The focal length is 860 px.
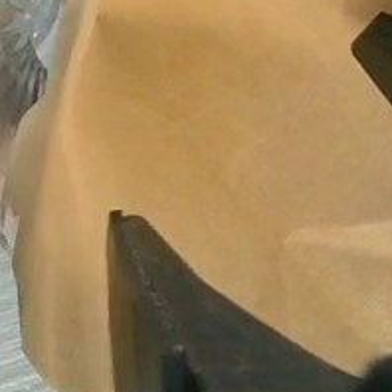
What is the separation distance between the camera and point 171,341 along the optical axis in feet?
0.292

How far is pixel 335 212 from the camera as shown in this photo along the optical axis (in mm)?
180

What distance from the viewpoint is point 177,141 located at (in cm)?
17.4

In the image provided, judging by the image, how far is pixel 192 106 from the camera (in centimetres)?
17.2

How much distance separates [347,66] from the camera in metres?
0.168

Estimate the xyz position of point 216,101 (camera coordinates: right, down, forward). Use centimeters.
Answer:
(0.4, -1.9, 17.3)

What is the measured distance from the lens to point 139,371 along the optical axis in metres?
0.096

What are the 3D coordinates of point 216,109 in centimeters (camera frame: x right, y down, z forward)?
(0.4, -1.7, 17.4)

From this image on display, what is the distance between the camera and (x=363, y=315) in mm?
185

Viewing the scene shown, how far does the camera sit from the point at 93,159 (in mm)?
165

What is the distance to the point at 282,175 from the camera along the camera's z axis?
0.588 feet

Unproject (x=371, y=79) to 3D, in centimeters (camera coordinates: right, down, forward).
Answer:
(3.1, -2.2, 16.3)
